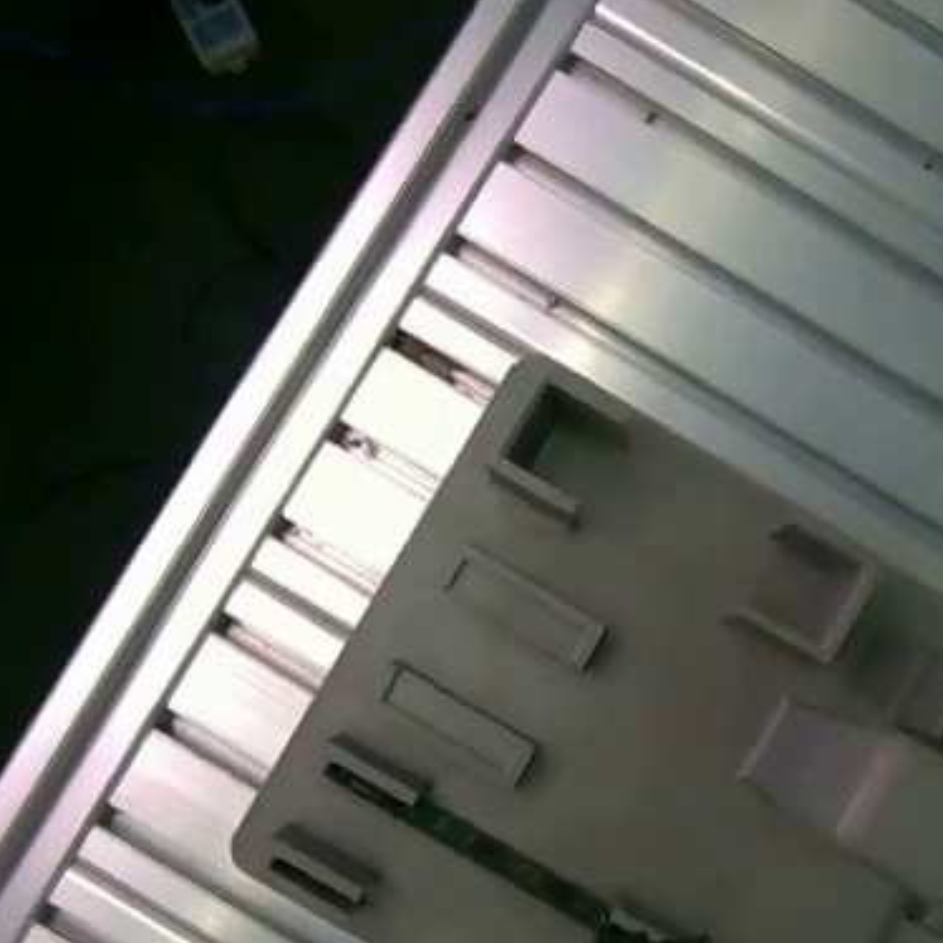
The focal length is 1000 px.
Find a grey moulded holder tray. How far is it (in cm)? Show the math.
Pixel: (513, 772)
Edges: (373, 600), (902, 914)
Size in pixels = √((902 − 373)² + (914 − 600)²) = 615 px
Physical size ≈ 21.7 cm
Depth = focal length × physical size ÷ size in pixels = 1000 × 21.7 ÷ 615 = 35.3 cm
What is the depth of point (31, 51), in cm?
111.7
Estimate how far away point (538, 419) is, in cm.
32.6
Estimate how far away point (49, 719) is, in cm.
34.9
